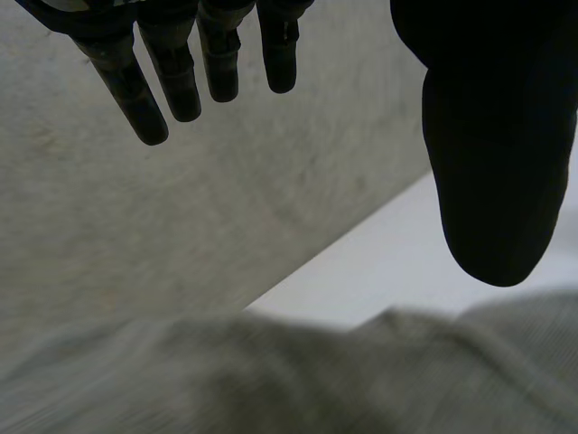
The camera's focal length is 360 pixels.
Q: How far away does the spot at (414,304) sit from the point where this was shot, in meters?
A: 0.402 m
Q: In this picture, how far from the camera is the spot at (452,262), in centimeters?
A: 43.8 cm
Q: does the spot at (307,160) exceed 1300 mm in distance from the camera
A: no
